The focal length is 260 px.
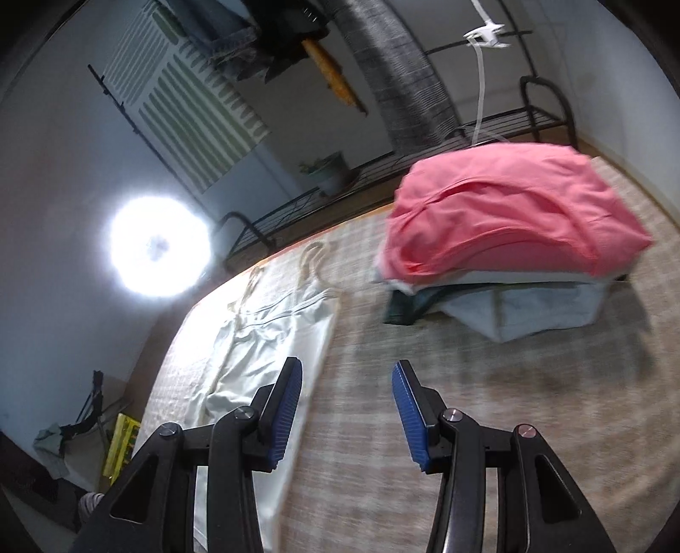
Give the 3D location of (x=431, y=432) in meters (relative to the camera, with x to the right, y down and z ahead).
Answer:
(0.027, 0.042, 0.067)

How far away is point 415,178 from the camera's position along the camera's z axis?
0.25 m

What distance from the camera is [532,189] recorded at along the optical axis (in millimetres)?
160

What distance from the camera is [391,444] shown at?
0.18m

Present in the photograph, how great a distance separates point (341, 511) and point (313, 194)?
1.06 m

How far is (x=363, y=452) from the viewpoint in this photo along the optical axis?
0.630ft

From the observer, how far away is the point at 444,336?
22.5 centimetres

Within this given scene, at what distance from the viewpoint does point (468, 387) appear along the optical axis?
0.597 feet

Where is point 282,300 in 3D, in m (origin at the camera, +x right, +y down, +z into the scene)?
(-0.099, 0.011, 0.422)

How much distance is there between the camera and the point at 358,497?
164mm

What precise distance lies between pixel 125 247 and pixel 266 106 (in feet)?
3.40

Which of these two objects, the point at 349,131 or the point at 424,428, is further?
the point at 349,131

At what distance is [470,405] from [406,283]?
11.4 cm

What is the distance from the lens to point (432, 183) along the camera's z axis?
0.749 feet

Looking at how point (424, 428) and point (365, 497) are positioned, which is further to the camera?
point (365, 497)

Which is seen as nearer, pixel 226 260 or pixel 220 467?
pixel 220 467

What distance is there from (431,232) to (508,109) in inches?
54.03

